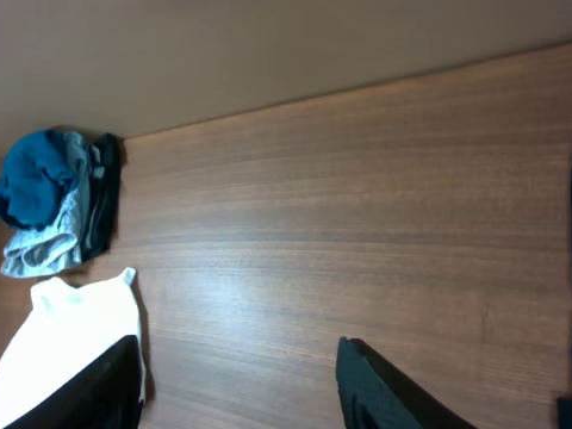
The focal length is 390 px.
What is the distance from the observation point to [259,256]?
1.810 ft

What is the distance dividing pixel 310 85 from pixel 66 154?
1.613ft

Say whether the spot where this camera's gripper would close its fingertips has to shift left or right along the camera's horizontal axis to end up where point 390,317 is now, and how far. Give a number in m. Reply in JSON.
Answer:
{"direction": "right", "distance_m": 0.126}

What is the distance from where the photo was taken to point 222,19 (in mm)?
469

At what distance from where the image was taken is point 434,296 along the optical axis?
1.443 feet

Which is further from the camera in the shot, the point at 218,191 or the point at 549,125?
the point at 218,191

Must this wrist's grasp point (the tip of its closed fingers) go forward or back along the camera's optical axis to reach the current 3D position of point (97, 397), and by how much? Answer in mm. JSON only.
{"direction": "back", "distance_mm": 31}

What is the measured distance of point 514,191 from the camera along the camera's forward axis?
1.455 ft

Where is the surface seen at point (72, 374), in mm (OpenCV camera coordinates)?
(-354, 266, 605)

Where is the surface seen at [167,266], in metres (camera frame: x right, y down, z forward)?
(-0.196, 0.086, 0.621)

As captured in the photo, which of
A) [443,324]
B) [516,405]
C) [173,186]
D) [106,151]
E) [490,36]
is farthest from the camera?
[106,151]

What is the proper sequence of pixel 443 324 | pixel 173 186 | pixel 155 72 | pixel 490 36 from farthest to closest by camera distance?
pixel 173 186 → pixel 155 72 → pixel 490 36 → pixel 443 324

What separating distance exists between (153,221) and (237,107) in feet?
0.815

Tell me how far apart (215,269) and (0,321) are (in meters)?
0.568

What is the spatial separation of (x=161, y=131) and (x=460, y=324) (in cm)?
60.6

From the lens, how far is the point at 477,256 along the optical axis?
1.430 feet

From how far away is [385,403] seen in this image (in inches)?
2.71

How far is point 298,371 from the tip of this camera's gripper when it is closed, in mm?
410

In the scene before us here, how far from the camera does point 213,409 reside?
501 millimetres

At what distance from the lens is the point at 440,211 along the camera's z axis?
0.469m

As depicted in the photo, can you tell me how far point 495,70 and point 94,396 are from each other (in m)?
0.562

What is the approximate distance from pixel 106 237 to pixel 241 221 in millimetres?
299

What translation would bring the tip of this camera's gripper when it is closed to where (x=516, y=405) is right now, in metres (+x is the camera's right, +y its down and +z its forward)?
(0.222, 0.143, 0.285)

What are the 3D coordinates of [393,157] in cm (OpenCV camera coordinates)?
(13.8, -7.3, 51.7)

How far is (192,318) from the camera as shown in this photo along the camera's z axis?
56.5 centimetres

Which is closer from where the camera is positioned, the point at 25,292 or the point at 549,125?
the point at 549,125

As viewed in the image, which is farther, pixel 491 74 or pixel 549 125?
pixel 491 74
